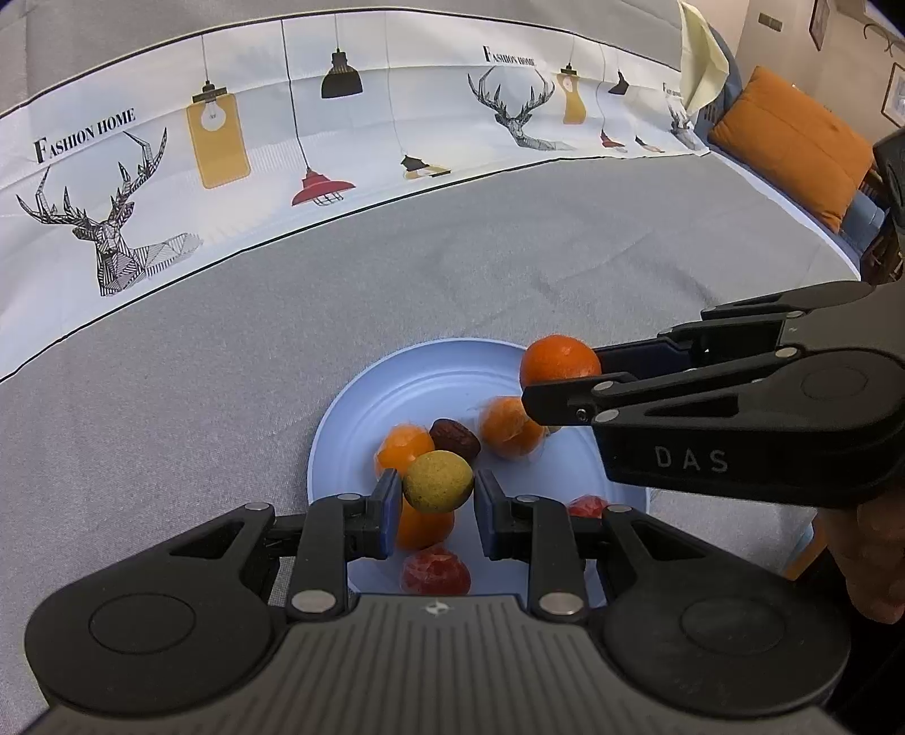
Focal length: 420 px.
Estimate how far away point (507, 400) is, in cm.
24.4
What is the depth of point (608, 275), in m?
0.393
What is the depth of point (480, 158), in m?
0.538
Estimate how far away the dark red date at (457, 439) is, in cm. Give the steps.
Physical size ≈ 3.2 cm
Edge pixels: (430, 428), (480, 450)
Apparent size = sqrt((480 - 430)^2 + (450 - 428)^2) = 55 px
Distance = focal length * physical size / apparent size = 420 * 3.2 / 55 = 24.4 cm
